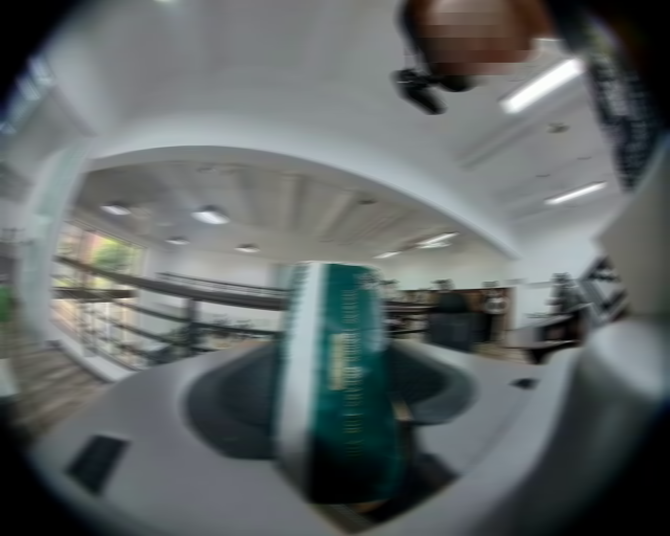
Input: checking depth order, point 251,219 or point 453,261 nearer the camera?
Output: point 453,261
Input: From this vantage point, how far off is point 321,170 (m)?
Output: 1.29 meters
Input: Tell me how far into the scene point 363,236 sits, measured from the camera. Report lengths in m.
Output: 5.91 meters
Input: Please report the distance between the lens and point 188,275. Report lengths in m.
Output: 4.92 meters
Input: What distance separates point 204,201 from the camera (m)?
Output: 4.08 meters
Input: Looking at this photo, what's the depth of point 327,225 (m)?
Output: 5.73 meters
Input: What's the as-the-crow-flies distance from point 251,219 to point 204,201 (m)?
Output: 1.78 meters
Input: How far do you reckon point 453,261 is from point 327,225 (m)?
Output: 4.61 meters
